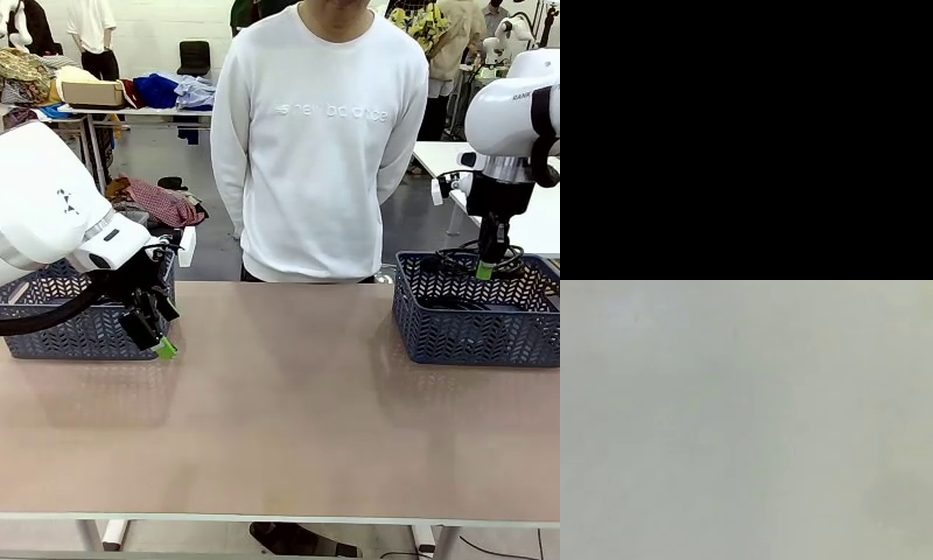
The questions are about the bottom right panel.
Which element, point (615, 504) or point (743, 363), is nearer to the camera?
point (615, 504)

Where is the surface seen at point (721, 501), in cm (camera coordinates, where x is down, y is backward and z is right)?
(4.4, -28.3, -1.3)

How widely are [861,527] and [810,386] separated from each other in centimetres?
8.5

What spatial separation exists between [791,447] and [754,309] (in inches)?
3.20

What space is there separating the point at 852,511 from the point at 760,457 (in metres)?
0.06

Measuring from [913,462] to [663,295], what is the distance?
174 mm

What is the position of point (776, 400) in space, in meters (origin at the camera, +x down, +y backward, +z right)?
(-0.011, -0.296, 0.017)

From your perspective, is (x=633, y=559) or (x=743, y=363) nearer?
(x=633, y=559)

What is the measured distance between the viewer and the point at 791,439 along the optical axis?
0.29m

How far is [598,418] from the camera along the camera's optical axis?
27.9 centimetres

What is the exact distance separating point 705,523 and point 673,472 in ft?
0.11

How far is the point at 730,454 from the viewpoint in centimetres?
28.8

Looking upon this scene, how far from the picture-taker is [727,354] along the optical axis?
0.29 meters

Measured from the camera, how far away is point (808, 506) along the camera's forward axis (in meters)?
0.29

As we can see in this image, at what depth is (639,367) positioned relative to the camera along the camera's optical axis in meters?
0.29

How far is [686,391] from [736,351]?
3.6 centimetres

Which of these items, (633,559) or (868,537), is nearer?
(633,559)

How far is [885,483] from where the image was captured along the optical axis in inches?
11.81

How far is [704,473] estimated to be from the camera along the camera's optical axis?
284 millimetres

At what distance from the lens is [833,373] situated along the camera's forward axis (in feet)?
1.00

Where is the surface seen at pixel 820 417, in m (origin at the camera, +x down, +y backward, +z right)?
(-0.002, -0.299, 0.042)
